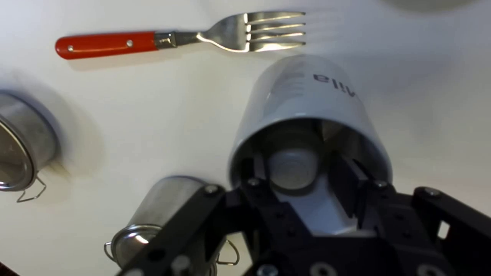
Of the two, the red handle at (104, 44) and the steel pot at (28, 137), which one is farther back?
The steel pot.

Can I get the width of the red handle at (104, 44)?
About 0.6 in.

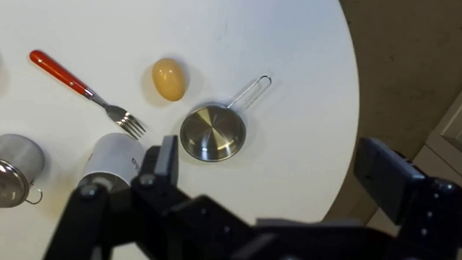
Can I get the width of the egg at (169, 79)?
About 1.7 in.

